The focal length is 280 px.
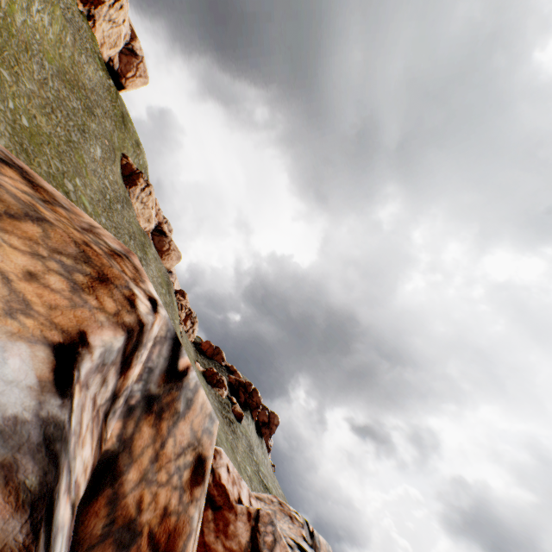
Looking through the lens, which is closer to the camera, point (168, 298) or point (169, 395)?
point (169, 395)

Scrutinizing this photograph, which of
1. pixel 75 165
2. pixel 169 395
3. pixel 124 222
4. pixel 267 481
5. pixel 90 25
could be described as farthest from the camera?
pixel 90 25

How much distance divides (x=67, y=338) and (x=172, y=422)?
3083mm

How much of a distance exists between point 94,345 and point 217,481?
11.4 meters

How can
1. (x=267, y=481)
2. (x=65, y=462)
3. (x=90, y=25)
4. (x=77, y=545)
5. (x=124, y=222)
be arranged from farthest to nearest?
(x=90, y=25), (x=267, y=481), (x=124, y=222), (x=77, y=545), (x=65, y=462)

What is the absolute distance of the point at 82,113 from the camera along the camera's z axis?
39.2m

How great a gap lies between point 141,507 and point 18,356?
11.2 ft

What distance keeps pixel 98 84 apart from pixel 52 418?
73099 mm

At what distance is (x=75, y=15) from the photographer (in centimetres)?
4984

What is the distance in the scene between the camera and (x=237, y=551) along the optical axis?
32.9 ft

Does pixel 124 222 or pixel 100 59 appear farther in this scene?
pixel 100 59

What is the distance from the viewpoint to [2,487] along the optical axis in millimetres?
1577

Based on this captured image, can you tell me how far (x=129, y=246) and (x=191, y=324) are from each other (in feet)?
98.2

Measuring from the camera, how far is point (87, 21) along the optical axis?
183ft

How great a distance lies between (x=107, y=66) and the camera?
63.7 meters

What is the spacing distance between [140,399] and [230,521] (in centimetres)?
987

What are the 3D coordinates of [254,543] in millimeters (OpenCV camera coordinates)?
(-849, 10332, 10648)

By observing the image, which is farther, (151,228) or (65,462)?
(151,228)

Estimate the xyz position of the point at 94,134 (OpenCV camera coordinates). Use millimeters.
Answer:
(-27135, -21205, 41250)

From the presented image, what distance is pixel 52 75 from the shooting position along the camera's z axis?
3216 cm

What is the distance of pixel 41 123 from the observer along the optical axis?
87.7ft

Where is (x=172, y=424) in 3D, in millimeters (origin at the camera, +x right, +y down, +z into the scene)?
(-1842, 2636, 4891)

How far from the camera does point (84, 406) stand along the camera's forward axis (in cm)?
266
